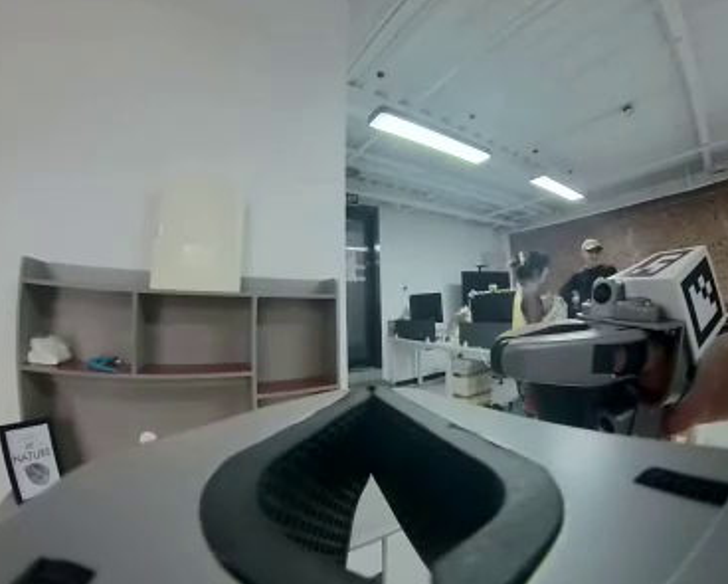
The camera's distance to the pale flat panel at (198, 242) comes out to 75.9 centimeters.
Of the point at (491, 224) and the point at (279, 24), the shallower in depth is the point at (279, 24).
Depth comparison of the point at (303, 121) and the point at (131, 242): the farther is the point at (303, 121).
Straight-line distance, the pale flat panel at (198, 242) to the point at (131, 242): 22.5 centimeters.
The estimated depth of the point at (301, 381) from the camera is 96.8 centimeters.
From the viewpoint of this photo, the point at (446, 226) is 465.3 centimeters away.
